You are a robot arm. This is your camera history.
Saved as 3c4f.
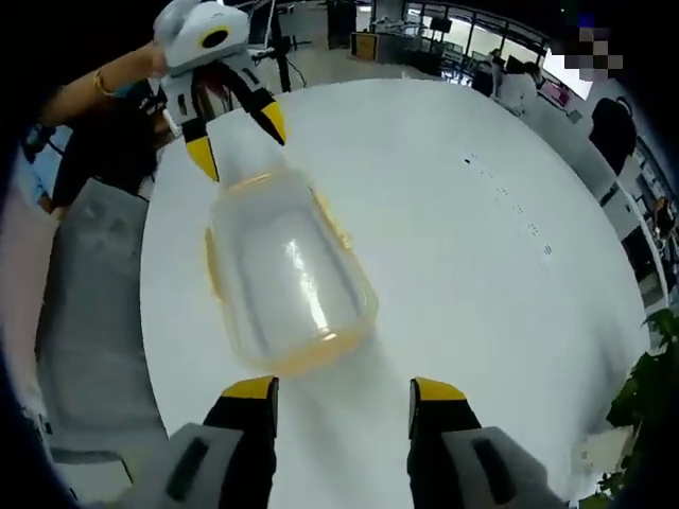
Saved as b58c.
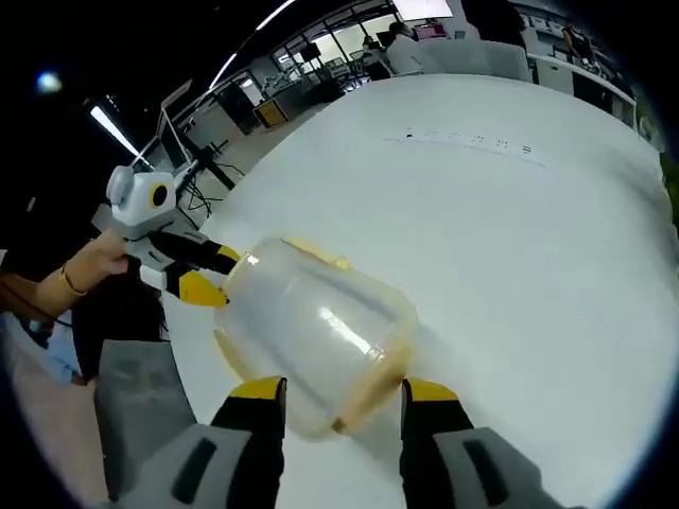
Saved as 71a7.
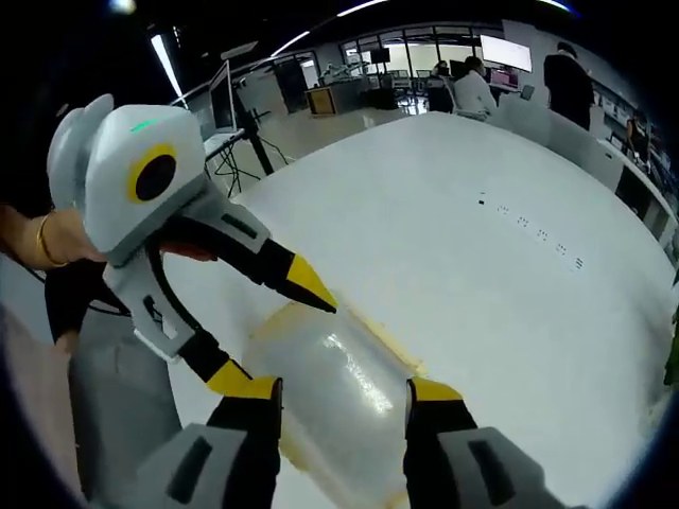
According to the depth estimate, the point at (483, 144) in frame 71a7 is 18.8 inches from the camera.
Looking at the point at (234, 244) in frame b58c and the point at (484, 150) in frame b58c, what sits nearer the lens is the point at (484, 150) in frame b58c.
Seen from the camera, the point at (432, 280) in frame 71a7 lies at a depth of 10.2 inches.
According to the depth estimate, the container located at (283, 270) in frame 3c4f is 9.5 inches from the camera.
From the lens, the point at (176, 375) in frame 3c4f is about 7.4 inches away.
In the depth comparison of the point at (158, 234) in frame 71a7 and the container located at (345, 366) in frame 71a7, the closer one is the point at (158, 234) in frame 71a7.
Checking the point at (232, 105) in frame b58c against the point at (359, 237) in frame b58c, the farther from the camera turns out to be the point at (232, 105) in frame b58c.
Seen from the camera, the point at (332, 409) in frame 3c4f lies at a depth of 7.2 inches.
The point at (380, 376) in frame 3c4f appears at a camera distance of 7.6 inches.
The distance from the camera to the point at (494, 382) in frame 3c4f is 7.1 inches.
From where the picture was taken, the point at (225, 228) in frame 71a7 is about 5.0 inches away.
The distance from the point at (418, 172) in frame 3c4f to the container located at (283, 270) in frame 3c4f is 9.8 inches.
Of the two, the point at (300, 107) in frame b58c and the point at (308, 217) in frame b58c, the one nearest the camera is the point at (308, 217) in frame b58c.
